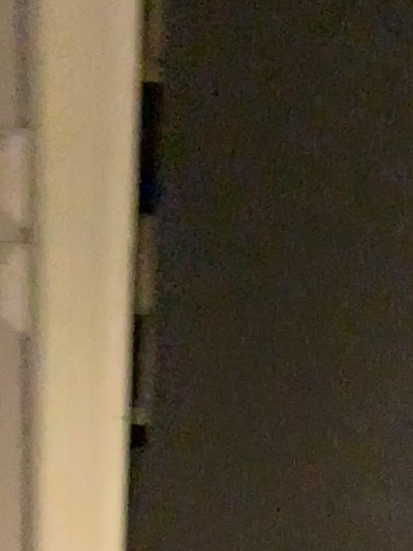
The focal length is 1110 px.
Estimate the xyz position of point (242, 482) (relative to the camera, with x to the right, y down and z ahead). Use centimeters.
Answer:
(4, 24, 127)

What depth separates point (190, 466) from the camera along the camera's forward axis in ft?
4.15

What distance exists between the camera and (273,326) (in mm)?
1206

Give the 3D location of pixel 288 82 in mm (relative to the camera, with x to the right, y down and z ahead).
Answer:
(83, -192, 1112)

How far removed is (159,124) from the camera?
1090mm

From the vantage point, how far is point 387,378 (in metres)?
1.24

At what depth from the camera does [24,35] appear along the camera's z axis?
0.95 metres

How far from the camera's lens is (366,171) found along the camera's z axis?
115 cm

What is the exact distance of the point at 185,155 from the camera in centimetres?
113

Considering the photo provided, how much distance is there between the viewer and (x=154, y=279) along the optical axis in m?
1.17

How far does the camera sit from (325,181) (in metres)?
1.15
